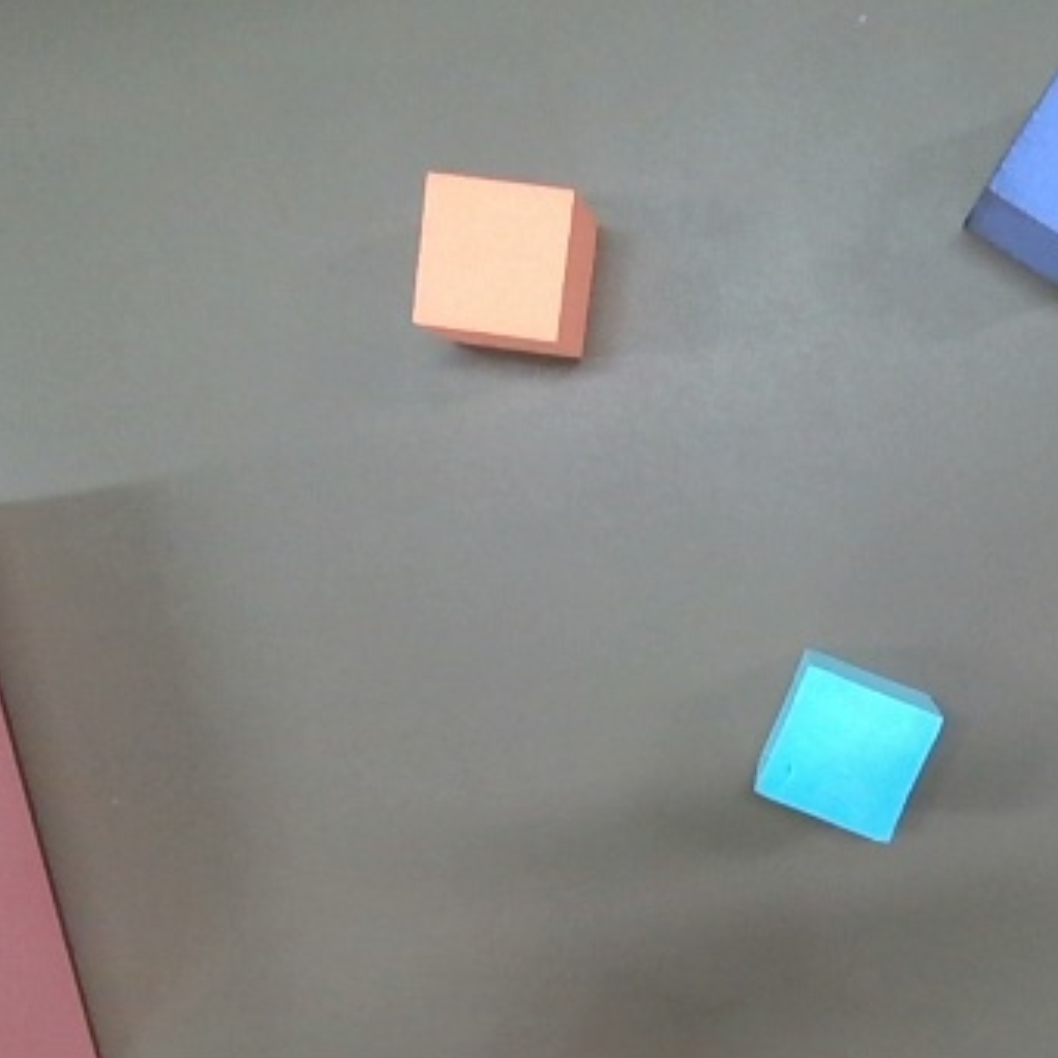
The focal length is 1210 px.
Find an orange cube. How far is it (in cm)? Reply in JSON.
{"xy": [504, 246], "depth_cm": 47.7}
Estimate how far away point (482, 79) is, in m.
0.53
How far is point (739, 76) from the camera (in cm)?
52.1
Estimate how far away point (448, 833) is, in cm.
58.2
